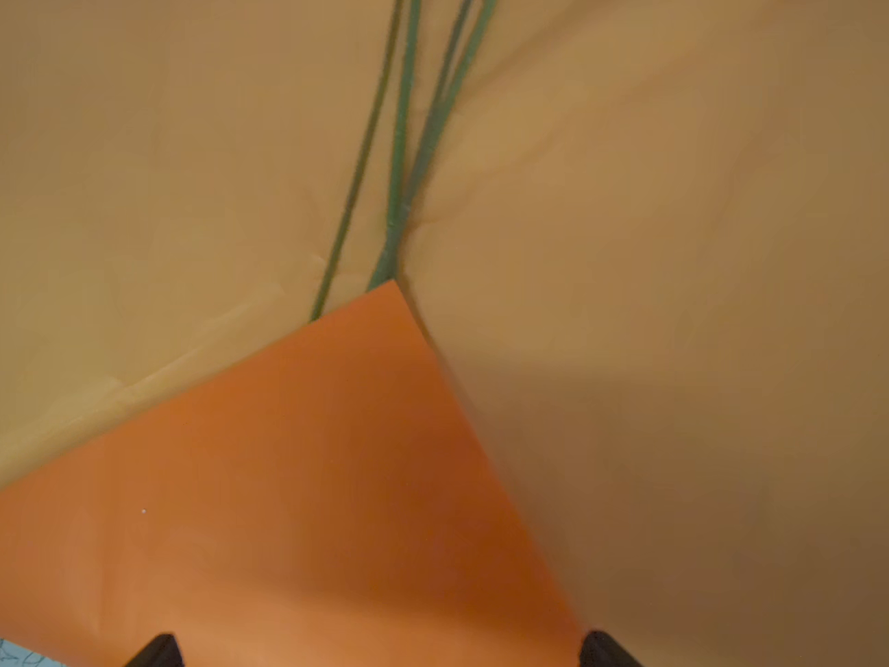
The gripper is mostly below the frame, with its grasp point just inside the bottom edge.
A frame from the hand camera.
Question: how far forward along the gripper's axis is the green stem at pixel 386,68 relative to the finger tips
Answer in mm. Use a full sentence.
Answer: Projected onto the approach axis, the distance from the fingertips to the green stem at pixel 386,68 comes to 200 mm.

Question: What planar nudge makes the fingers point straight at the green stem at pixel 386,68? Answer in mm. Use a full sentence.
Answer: For the TCP to aim directly at the green stem at pixel 386,68, the required in-plane correction is 6 mm right and 120 mm up.

